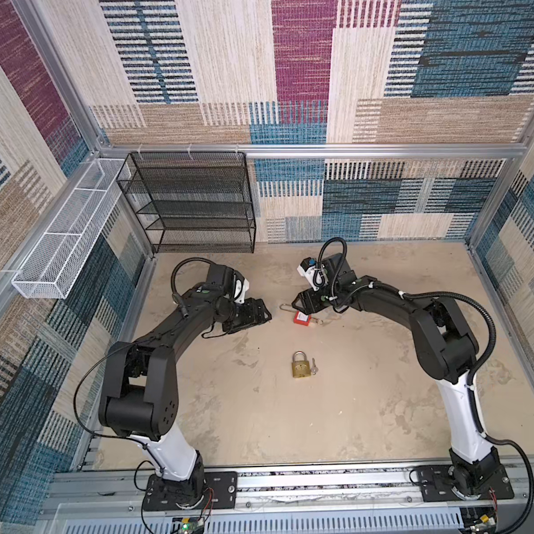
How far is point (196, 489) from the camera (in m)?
0.663
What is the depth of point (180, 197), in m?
1.115
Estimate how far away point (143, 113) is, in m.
0.895
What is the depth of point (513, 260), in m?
1.060
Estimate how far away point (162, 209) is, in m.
1.127
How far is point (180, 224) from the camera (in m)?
1.187
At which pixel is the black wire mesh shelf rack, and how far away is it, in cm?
(185, 201), 112.7 cm
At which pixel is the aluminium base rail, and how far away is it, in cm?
(377, 498), 73.2 cm
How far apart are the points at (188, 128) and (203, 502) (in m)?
0.923
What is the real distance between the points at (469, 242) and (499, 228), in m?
0.149
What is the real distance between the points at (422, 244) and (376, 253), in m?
0.187
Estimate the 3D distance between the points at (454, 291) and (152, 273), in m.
1.025
